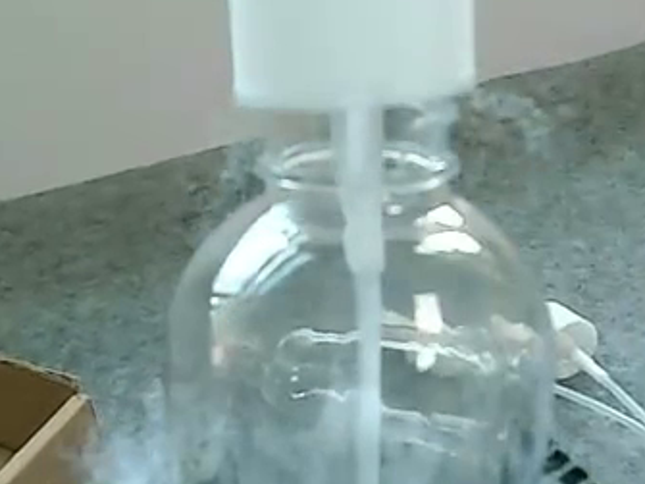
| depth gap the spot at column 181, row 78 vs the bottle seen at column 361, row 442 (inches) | 14 |
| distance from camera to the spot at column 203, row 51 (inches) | 17 |
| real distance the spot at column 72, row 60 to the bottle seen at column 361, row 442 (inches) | 15 |
